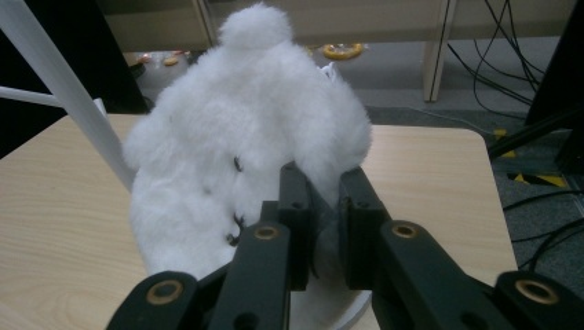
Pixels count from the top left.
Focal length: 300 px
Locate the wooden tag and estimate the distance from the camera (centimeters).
Not found.
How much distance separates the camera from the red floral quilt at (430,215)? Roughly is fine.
Not in this picture.
Where along the depth axis is the spot at (230,149), counting from the camera? Roughly is fine.
13 centimeters.
How far off is the spot at (115,212) from the plush at (234,138)? Roughly is fine.
35 centimeters.
